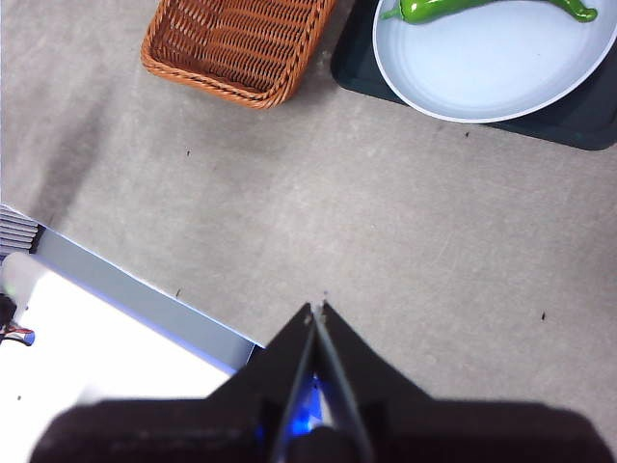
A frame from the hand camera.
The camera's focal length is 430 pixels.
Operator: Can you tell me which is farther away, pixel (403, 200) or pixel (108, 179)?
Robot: Pixel (108, 179).
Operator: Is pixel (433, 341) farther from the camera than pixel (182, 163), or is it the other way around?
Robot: Pixel (182, 163).
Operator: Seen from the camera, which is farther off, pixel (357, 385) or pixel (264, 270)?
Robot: Pixel (264, 270).
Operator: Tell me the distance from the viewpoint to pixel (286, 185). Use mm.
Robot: Roughly 443 millimeters.
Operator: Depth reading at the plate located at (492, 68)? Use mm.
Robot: Roughly 388 millimeters.
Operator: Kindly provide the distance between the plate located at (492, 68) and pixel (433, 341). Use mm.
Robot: Roughly 246 millimeters.
